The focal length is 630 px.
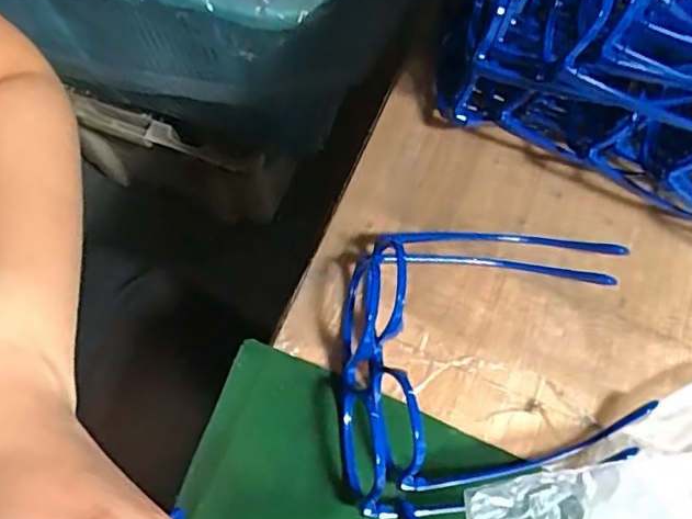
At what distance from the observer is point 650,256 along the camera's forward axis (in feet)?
1.127

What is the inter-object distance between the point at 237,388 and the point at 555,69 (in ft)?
0.703

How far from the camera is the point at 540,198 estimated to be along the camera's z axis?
35.1 centimetres

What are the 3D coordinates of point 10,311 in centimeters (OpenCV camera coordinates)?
(-9.9, 1.5, 18.9)

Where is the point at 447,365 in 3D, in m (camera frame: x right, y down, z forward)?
(0.053, 0.055, 0.323)

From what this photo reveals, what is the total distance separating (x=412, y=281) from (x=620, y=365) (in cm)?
11.7

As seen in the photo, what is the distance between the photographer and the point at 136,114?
2.806 feet

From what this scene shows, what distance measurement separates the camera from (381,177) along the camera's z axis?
1.165ft

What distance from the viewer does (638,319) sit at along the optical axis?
13.11 inches

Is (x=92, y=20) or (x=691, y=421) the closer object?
(x=691, y=421)

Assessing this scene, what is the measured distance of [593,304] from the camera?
0.336m

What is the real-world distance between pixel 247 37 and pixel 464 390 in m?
0.380

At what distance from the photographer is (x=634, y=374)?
1.060 ft

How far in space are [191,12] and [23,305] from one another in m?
0.416

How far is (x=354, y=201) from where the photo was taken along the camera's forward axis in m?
0.351

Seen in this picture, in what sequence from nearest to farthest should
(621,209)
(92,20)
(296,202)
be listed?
(621,209) → (92,20) → (296,202)

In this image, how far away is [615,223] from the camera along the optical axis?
34.9cm

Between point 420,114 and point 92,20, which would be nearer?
point 420,114

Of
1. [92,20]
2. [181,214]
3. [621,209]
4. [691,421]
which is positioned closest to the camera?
[691,421]

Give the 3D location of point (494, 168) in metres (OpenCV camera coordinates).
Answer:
(0.085, -0.052, 0.356)

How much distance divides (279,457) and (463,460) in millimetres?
91

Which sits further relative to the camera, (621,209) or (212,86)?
(212,86)

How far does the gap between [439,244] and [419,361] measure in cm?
6.3
